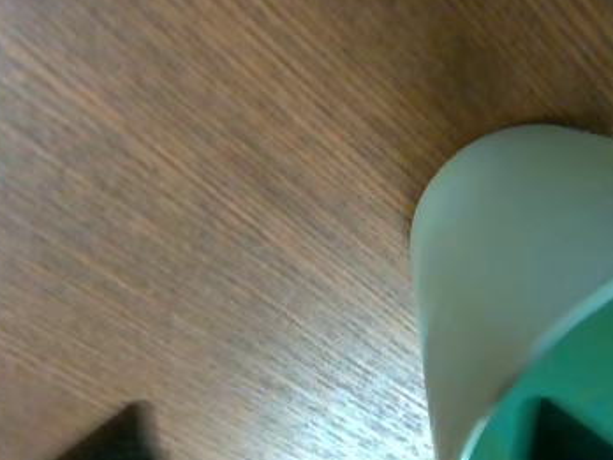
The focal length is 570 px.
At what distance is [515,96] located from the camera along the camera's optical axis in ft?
0.439

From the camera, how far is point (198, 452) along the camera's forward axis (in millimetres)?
180

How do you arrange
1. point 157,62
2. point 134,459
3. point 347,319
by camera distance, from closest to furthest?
point 134,459 → point 157,62 → point 347,319

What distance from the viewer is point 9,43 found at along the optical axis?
0.131 m

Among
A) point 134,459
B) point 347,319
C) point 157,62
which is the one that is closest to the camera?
point 134,459

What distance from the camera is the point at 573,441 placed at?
0.243 feet

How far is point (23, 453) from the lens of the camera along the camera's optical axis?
0.181 meters

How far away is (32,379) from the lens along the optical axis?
0.169m

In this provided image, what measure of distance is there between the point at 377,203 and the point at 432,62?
0.121 feet

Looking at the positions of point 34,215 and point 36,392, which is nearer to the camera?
point 34,215

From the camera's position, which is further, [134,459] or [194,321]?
[194,321]

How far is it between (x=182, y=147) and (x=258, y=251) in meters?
0.033

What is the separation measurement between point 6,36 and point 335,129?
7.6 cm

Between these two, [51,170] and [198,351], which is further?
[198,351]

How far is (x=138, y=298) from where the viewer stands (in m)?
0.158

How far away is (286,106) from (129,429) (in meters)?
0.080

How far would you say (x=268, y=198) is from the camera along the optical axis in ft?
0.476

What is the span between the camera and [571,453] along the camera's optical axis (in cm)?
7.3

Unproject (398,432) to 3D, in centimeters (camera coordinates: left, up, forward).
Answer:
(-2.9, -6.3, 17.7)

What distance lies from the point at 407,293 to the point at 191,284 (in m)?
0.059

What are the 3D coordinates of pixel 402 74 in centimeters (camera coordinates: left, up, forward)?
(-2.3, 3.6, 13.2)

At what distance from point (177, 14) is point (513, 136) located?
0.266ft

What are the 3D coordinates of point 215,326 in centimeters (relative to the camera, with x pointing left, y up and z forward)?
(2.5, -2.7, 16.1)
